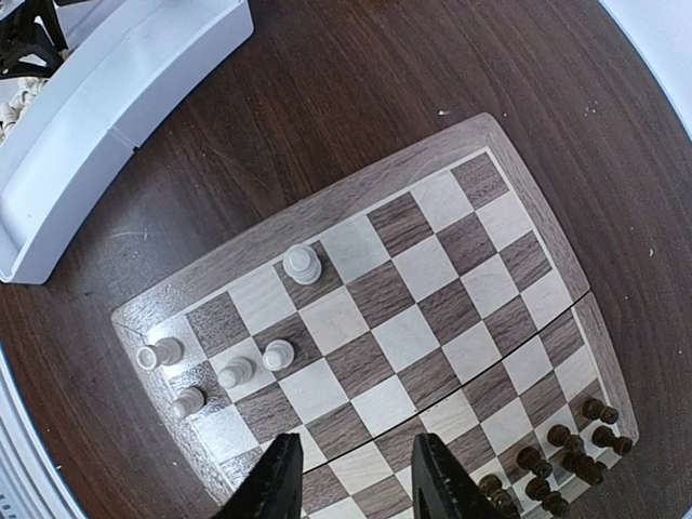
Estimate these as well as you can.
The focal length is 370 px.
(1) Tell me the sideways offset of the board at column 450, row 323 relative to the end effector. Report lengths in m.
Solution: right by 0.056 m
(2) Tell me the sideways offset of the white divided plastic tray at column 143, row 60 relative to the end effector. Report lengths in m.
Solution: left by 0.174 m
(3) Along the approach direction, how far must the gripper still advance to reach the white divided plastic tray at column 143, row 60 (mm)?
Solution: 220 mm
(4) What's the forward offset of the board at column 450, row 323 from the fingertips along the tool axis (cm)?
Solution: 11.3 cm
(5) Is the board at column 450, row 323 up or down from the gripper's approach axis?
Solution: down
